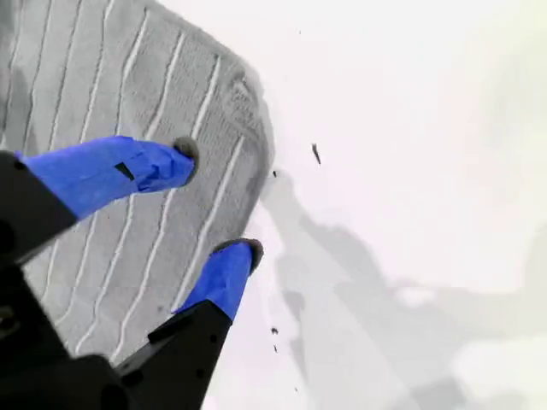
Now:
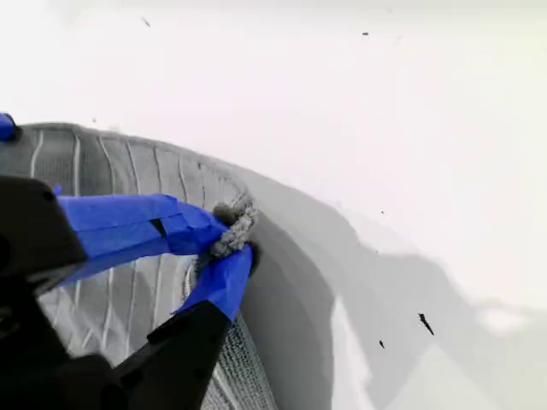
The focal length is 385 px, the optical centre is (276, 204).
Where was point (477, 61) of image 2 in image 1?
out of view
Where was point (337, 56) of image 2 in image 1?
out of view
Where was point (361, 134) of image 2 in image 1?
out of view
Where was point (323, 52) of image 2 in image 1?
out of view
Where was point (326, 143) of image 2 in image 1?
out of view
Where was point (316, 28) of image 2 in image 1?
out of view
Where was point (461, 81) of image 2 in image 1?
out of view
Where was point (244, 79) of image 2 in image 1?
out of view
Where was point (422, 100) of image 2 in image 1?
out of view
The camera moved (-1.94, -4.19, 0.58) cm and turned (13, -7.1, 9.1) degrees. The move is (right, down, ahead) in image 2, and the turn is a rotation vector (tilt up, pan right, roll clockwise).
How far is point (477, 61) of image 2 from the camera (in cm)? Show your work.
In image 1: out of view, so can't triangulate
Depth by eye ≈ 15.1 cm
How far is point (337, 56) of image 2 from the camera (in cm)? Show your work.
In image 1: out of view, so can't triangulate
Depth by eye ≈ 17.5 cm
